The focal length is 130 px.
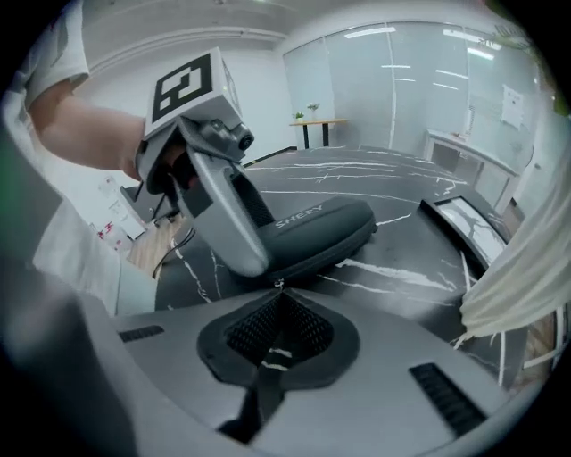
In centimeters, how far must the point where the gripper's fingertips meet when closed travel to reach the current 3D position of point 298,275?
2.1

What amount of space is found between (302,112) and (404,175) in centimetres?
332.5

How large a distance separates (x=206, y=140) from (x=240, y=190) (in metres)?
0.073

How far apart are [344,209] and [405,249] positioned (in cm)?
10.7

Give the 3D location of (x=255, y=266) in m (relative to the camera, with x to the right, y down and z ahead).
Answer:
(-0.020, 0.028, 0.085)

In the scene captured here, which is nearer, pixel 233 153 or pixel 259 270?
pixel 259 270

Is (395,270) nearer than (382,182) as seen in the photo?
Yes

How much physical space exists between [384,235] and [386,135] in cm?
262.2

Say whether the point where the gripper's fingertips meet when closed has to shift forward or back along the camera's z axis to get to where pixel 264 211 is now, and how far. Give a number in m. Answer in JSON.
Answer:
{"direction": "forward", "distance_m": 0.055}

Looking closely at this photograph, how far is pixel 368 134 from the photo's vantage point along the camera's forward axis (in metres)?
1.883

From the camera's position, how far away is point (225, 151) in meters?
0.106

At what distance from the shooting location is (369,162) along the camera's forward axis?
0.345 m

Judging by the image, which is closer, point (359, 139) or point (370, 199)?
point (370, 199)

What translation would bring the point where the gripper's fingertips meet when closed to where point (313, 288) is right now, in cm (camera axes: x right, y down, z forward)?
(3.6, 1.3, 2.1)

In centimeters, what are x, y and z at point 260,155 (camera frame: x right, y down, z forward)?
(-60.3, -163.6, 298.4)

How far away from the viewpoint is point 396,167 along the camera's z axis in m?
0.300

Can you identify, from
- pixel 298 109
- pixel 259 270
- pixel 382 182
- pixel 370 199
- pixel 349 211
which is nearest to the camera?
pixel 259 270

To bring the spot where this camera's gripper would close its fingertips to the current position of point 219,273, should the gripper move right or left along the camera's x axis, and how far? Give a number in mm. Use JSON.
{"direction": "left", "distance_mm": 79}

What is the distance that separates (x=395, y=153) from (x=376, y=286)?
21.23 inches

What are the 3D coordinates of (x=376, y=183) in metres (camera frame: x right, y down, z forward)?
(0.199, -0.088, 0.252)

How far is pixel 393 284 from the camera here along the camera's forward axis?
0.363ft

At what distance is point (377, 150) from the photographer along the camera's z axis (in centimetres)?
42.6

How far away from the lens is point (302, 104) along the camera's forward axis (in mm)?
2420

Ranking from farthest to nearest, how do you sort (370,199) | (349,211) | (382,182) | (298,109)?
(298,109) > (382,182) > (370,199) > (349,211)

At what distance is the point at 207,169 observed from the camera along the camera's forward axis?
0.074m

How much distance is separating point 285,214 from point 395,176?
11.47 inches

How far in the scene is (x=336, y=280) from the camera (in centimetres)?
13.0
